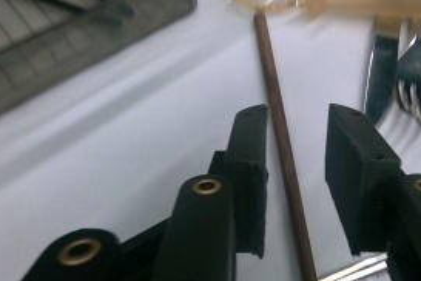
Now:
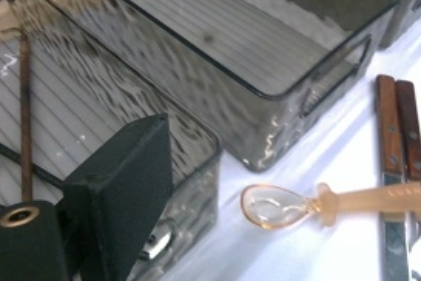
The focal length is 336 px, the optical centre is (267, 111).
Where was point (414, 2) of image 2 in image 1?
out of view
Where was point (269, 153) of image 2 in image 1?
out of view
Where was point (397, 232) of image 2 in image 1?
[388, 38]
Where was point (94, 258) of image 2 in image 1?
on the gripper
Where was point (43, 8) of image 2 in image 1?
out of view
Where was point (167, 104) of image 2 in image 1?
out of view
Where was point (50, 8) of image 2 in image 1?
out of view
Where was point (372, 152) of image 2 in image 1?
out of view
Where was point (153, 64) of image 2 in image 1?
out of view
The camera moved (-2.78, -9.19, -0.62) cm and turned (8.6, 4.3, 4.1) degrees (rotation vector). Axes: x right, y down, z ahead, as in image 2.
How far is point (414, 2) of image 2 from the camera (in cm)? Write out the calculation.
In image 1: out of view, so can't triangulate
Depth by eye ≈ 30.3 cm
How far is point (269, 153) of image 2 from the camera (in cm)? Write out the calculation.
In image 1: out of view, so can't triangulate
Depth by eye ≈ 21.1 cm
